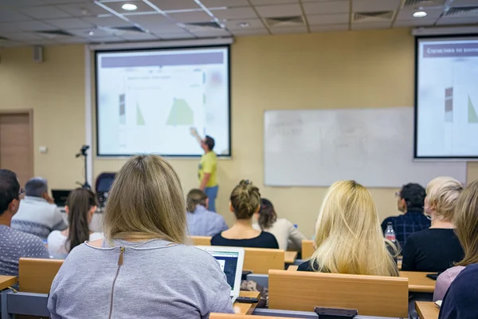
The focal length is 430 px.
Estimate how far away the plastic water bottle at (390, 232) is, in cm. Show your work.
Edges: (389, 221), (393, 242)
Actual span ≈ 15.2 cm
Apparent span = √((393 - 389)² + (242 - 221)²) = 21 px
Distance = focal length · actual span / apparent span = 430 · 15.2 / 21 = 311.2 cm
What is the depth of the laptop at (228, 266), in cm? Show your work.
Edges: (197, 245), (233, 302)
Actual span ≈ 29.4 cm
Apparent span = √((233 - 197)² + (302 - 245)²) = 67 px
Distance = focal length · actual span / apparent span = 430 · 29.4 / 67 = 188.7 cm
